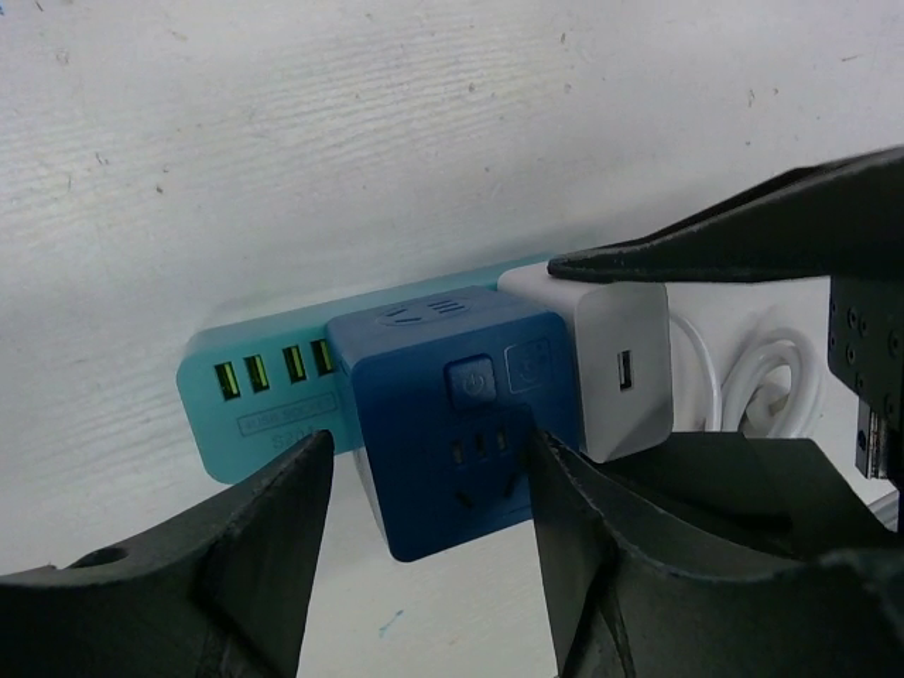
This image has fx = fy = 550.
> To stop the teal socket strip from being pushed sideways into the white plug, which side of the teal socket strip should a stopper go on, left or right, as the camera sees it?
right
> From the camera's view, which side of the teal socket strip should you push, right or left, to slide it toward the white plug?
left
